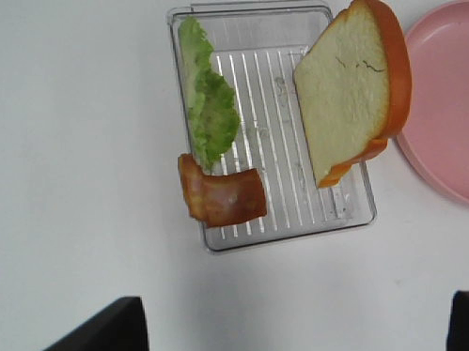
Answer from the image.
How far away from the fingertips is the tray at (261, 39) (mm)? Digits only. 343
How far away from the fingertips is the thick bread slice (mm)? Digits only. 234
